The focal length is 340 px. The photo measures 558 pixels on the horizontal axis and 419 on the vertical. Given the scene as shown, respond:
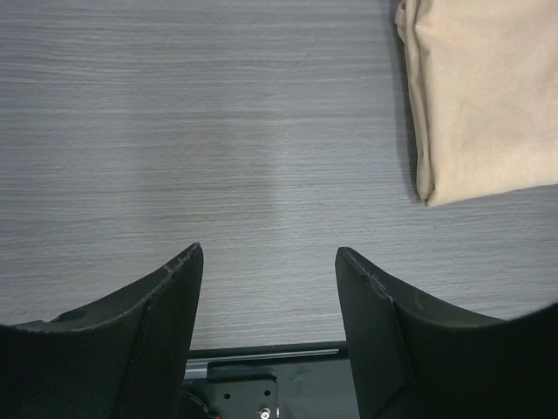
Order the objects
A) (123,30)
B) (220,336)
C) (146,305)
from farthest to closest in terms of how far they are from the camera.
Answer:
(220,336)
(123,30)
(146,305)

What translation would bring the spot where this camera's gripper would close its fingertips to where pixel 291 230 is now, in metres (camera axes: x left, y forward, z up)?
(-0.015, 0.186, -0.001)

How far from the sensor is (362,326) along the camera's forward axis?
108mm

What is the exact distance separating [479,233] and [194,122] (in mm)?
308

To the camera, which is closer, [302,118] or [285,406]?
[302,118]

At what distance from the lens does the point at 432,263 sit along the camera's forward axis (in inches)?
13.93

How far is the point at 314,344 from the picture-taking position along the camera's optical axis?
35.1 cm

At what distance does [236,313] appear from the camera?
1.114ft

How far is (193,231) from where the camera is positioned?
1.069 feet

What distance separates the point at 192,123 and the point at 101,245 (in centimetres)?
14.2

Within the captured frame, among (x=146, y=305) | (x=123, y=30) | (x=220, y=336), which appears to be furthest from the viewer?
(x=220, y=336)

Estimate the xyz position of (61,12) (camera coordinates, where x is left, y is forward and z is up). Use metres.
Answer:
(0.189, 0.293, 0.172)

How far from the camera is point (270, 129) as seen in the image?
32.2cm

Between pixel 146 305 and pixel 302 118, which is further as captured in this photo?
pixel 302 118

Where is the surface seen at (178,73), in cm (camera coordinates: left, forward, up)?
(9.2, 30.8, 12.4)

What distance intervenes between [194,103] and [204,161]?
53 mm

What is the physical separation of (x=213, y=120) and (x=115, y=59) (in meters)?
0.099

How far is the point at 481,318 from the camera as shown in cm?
7.4

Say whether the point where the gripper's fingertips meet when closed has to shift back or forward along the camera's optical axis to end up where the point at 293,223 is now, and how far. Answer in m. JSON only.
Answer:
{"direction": "forward", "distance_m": 0.185}

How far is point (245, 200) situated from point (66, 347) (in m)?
0.279

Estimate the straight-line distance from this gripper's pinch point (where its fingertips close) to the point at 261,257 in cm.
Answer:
18.9

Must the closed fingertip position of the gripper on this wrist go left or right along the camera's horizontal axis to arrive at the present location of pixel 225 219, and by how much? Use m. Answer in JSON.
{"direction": "left", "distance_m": 0.049}

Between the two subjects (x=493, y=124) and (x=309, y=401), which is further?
(x=309, y=401)

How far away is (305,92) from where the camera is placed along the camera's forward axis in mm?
321

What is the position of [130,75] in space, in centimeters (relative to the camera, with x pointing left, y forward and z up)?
(13.4, 30.4, 12.2)

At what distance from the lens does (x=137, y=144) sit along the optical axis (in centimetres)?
31.1

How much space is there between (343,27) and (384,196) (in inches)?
6.49
